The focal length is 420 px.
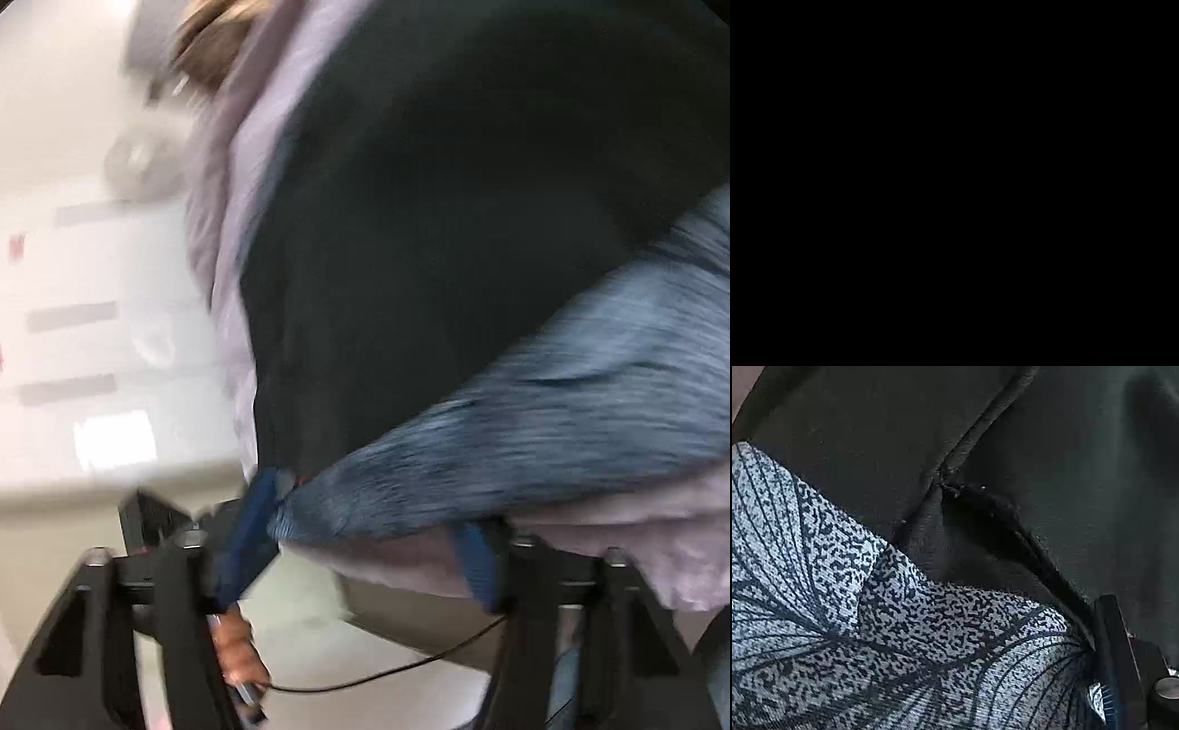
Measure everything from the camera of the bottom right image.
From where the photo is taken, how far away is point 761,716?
0.07m

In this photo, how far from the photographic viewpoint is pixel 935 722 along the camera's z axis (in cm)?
7.5

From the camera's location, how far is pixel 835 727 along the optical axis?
69 millimetres

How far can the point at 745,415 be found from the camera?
10.5 centimetres

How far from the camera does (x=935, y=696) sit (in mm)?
77

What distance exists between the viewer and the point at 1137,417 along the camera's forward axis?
0.15 metres

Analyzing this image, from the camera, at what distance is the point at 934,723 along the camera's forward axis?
7.4cm

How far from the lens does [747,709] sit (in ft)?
0.21
